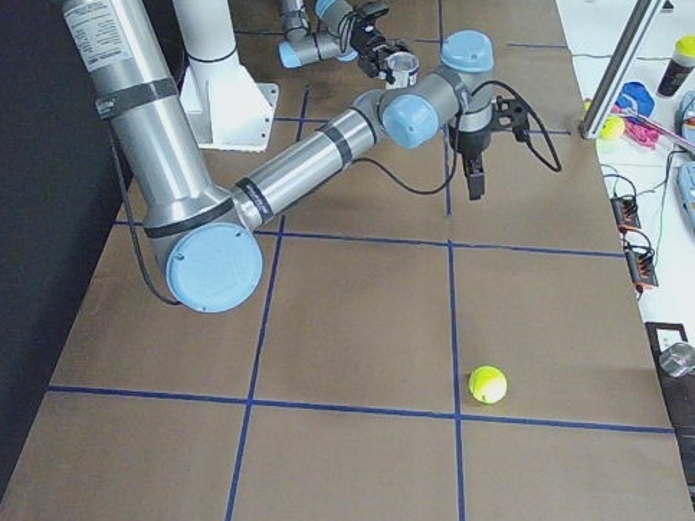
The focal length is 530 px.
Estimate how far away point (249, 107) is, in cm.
143.0
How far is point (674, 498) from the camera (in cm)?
92.3
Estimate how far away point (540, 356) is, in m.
1.076
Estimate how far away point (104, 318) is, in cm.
112.1
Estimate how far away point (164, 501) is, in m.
0.920
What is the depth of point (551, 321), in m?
1.118
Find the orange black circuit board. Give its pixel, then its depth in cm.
(643, 272), 127.6 cm
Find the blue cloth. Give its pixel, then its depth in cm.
(632, 95), 167.3 cm
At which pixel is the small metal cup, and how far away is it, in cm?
(678, 359), 108.1 cm
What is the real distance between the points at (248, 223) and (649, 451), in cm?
82.4
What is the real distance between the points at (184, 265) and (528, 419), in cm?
71.7
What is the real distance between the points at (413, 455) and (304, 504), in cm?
21.1
